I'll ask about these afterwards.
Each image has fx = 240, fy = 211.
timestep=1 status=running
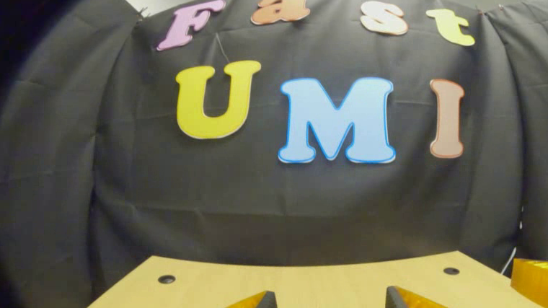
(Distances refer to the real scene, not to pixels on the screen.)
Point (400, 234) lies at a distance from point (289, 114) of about 0.584 m.
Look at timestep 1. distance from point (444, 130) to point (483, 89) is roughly 0.274 m
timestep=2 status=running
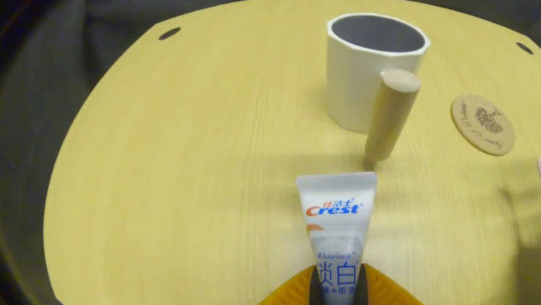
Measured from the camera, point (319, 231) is 0.125 m away.
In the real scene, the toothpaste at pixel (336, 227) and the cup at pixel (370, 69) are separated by 0.125 m, point to point.
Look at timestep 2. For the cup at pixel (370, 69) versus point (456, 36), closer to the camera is the cup at pixel (370, 69).
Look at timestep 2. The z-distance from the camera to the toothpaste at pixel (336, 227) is 0.123 m.
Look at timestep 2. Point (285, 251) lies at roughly 0.175 m from the camera.
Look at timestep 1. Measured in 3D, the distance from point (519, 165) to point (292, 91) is 0.892 m.
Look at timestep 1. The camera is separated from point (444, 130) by 0.621 m.
